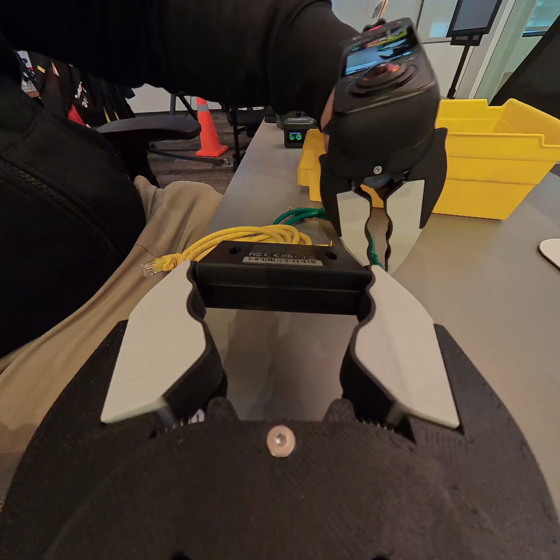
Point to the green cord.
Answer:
(371,248)

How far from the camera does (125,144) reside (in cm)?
47.2

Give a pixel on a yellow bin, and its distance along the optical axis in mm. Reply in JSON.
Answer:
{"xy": [500, 169], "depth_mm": 268}

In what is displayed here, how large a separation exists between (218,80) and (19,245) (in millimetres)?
259

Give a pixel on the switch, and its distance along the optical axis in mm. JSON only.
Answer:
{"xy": [281, 273], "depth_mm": 111}

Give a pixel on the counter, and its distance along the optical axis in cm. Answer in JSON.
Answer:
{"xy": [469, 288], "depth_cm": 23.5}

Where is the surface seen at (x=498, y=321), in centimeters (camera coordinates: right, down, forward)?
(19.2, 3.7, 20.6)

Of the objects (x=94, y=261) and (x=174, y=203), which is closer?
(x=94, y=261)

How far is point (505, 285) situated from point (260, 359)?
0.253 metres

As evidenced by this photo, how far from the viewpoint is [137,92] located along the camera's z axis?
3.560 metres

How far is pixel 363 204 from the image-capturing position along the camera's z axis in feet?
0.654

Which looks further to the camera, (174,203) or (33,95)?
(33,95)

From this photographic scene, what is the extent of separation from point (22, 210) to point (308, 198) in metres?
0.333

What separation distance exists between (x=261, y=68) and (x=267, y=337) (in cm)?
27.6

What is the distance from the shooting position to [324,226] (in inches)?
12.89

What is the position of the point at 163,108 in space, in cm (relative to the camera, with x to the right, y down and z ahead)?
(-184.4, -270.0, 370.8)

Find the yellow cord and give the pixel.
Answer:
[257, 234]

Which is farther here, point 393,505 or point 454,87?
point 454,87

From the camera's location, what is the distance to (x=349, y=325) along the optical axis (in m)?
0.211

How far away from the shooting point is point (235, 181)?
45.2 cm

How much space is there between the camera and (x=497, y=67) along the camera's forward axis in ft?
11.393

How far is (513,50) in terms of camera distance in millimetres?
3356

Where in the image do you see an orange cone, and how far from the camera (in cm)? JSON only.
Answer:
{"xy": [209, 133], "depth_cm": 239.1}
